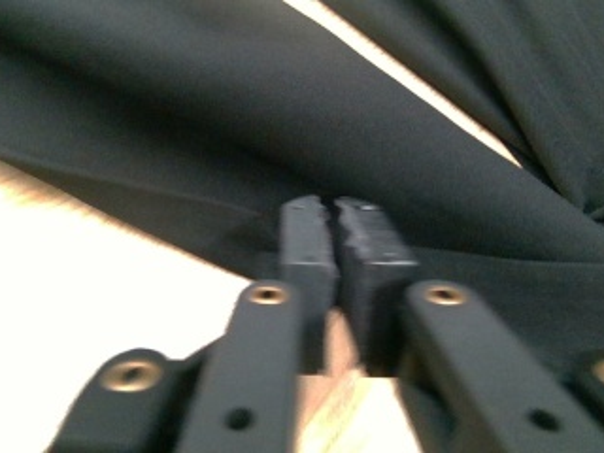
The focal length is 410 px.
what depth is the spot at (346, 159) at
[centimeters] I'd say 10.7 centimeters.
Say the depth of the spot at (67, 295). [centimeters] 10.5 centimeters or so.
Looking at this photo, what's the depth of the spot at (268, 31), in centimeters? Maybe 10.8 centimeters.
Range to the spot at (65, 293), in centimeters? It's 10.5 centimeters away.
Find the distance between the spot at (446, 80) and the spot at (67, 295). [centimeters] Around 16.3 centimeters.
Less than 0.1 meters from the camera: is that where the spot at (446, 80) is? nope
